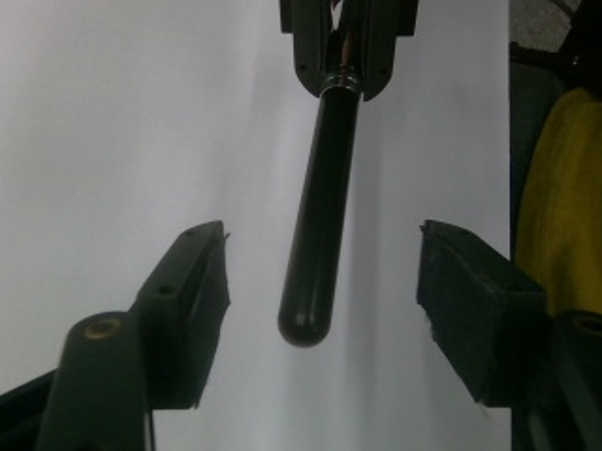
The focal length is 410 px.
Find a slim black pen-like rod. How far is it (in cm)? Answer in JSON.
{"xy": [307, 297], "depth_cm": 8.6}
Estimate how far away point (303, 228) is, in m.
0.10
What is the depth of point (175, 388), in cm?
7.1
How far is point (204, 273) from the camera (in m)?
0.08
